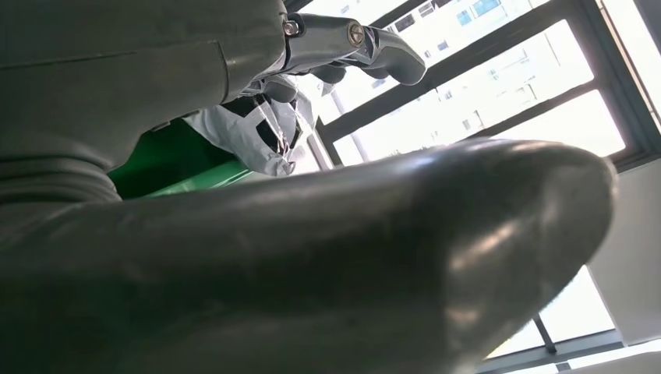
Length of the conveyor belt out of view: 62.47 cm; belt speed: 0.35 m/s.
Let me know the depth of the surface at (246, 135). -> Roughly 30.8 cm
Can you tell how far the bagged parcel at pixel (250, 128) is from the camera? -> Roughly 30.8 cm
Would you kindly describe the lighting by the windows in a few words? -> Very bright and overexposed
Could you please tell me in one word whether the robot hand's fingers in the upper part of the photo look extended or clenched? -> Extended
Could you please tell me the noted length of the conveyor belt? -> The conveyor belt's noted length is 62.47 cm.
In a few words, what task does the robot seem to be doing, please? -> Handling a plastic-wrapped item
